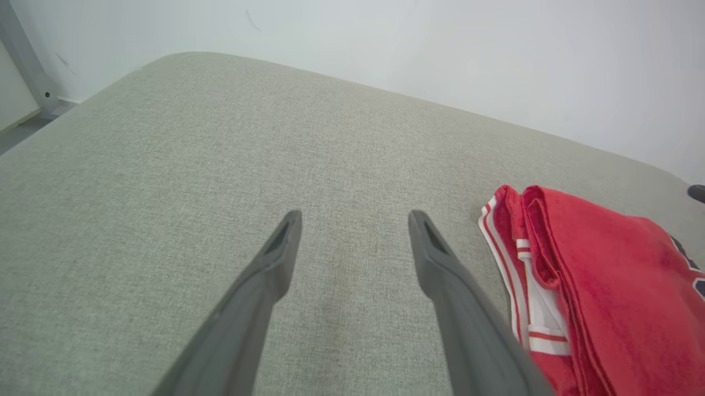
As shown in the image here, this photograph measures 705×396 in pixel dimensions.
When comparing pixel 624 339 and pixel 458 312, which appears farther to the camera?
pixel 624 339

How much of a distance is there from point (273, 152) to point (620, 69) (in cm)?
74.6

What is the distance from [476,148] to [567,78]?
43.5 centimetres

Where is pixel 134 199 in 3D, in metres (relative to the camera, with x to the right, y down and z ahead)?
(-0.158, 0.006, 0.192)

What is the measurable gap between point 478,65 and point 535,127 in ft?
0.74

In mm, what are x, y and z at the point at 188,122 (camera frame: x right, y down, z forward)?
(-160, -67, 260)

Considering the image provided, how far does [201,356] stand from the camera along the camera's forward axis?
55 mm

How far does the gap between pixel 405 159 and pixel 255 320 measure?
23.4 centimetres

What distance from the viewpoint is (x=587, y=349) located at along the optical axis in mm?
157

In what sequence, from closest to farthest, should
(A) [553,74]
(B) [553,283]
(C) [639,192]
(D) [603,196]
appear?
(B) [553,283], (D) [603,196], (C) [639,192], (A) [553,74]

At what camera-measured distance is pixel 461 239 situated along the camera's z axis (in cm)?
22.2

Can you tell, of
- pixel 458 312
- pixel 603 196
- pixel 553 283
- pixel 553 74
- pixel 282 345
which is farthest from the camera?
pixel 553 74

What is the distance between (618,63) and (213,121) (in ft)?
2.55

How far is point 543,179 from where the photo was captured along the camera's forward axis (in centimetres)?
31.2

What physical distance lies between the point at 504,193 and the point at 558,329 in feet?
0.34

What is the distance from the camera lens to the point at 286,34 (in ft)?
1.77

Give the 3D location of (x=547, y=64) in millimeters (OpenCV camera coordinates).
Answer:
(413, -267, 547)

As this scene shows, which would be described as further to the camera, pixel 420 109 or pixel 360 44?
pixel 360 44

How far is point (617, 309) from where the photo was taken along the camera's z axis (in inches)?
6.77

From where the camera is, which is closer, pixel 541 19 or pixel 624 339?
pixel 624 339

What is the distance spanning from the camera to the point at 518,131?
0.42 metres

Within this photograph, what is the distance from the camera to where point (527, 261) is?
196 mm

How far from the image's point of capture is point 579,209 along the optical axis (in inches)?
8.05
